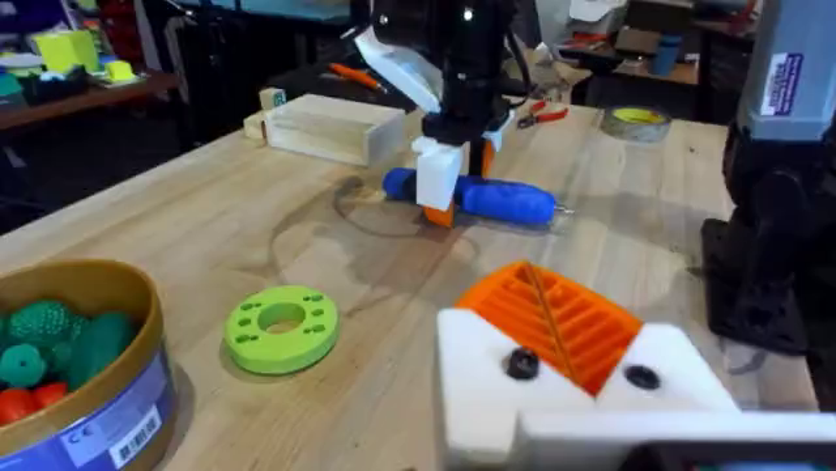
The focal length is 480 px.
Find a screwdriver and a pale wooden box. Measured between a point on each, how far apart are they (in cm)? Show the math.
Screwdriver: pixel (503, 200), depth ≈ 52.8 cm
Pale wooden box: pixel (328, 130), depth ≈ 69.8 cm
Difference in the image plane ≈ 25.4 cm
Depth difference = 69.8 - 52.8 = 17.0 cm
Total distance = √(difference in the image plane² + depth difference²) = √(25.4² + 17.0²) = 30.6 cm
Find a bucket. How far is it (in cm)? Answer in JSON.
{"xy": [79, 353], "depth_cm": 28.0}
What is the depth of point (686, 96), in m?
2.83
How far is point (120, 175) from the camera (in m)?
2.48
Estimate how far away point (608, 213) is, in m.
0.57
